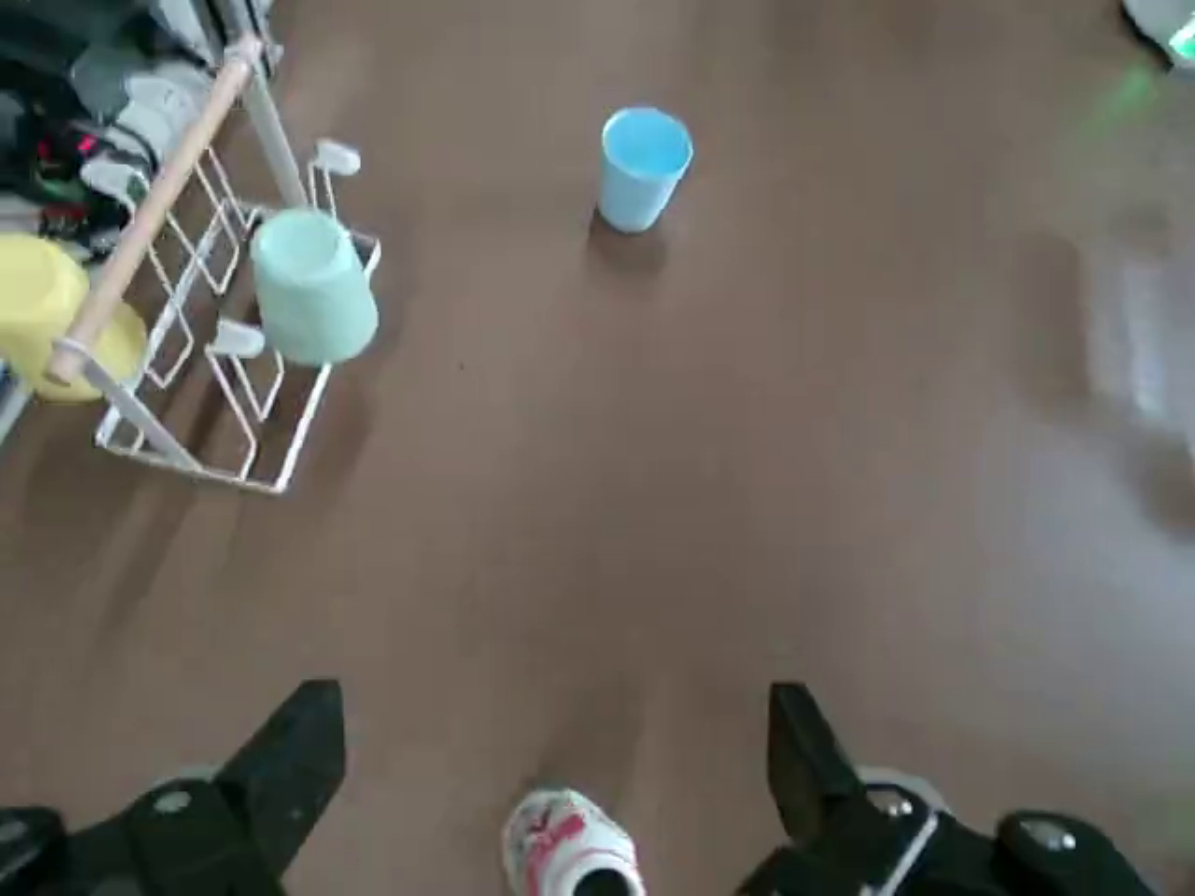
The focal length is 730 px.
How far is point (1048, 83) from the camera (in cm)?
85.5
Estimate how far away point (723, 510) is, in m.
0.586
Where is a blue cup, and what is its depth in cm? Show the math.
Location: (645, 140)
Endpoints: (641, 231), (650, 108)
Size in the image = √((650 - 641)² + (231 - 108)²) = 123 px
Actual size ≈ 10.3 cm
Distance from the camera = focal length · actual size / size in the image = 730 · 10.3 / 123 = 61.1 cm
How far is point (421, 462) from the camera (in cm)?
55.7
